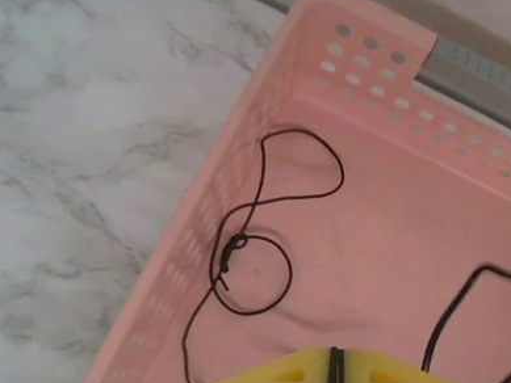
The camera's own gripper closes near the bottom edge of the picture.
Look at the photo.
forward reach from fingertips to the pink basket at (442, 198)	8.0 inches.
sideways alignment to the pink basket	Right 2.4 inches.
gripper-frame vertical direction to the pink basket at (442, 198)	Down.
